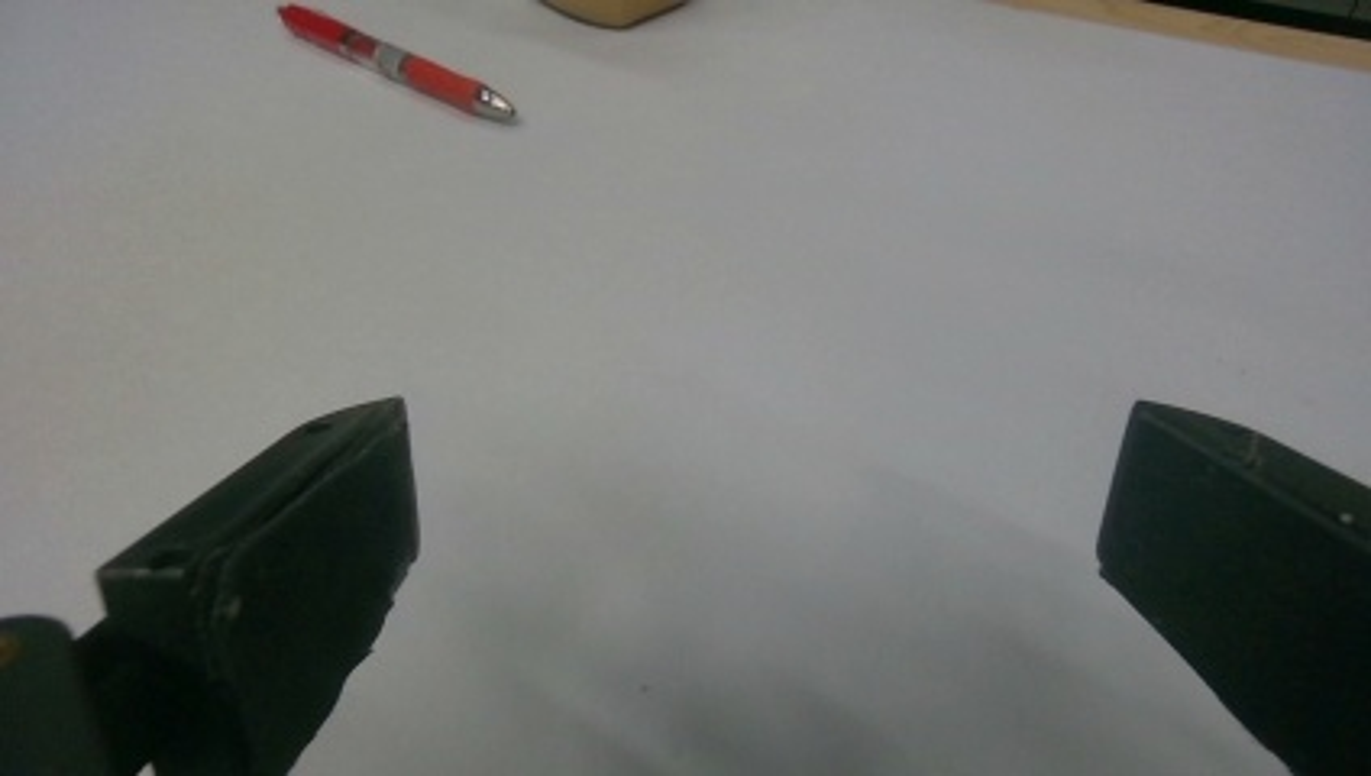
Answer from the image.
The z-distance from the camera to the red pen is 30.1 centimetres.
